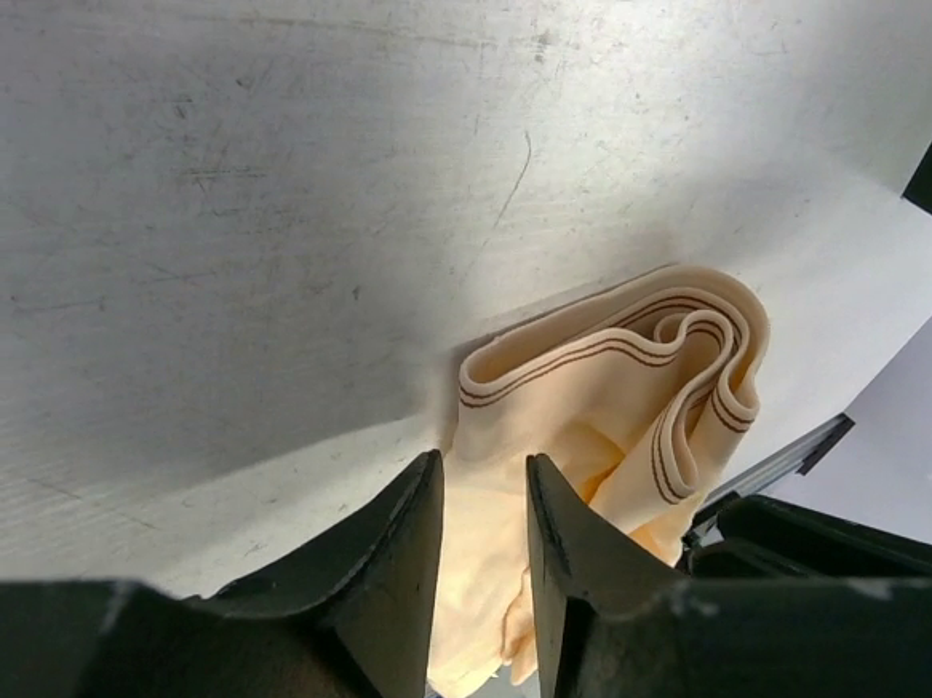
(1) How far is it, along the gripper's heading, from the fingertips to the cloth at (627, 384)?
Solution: Around 3.0 cm forward.
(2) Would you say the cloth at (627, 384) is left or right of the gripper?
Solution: I'd say right.
